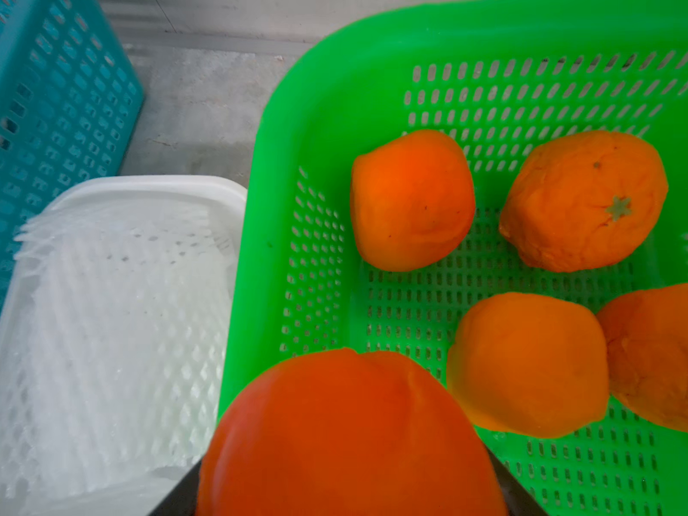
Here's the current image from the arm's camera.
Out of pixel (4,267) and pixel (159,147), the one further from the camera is pixel (159,147).
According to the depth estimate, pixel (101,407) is 167mm from the camera.
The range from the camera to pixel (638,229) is 137mm.
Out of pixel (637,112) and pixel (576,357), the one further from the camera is pixel (637,112).
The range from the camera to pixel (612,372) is 144mm.
